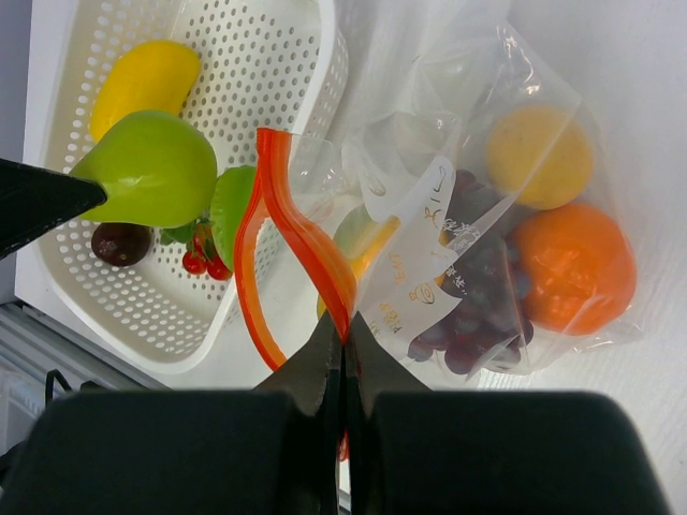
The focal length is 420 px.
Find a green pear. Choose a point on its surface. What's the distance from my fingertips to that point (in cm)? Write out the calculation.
Where the fingertips would meet: at (342, 316), depth: about 14.9 cm
Green pear: at (154, 165), depth: about 25.1 cm
Forward = object depth - fingertip depth = 25.1 - 14.9 = 10.2 cm
Right of the fingertips: about -11.5 cm
Down from the fingertips: about -7.7 cm
Straight-line distance = sqrt(forward^2 + right^2 + down^2) = sqrt(10.2^2 + (-11.5)^2 + (-7.7)^2) = 17.2 cm
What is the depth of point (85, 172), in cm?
24.3
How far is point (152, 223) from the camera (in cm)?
27.5
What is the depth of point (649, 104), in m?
0.270
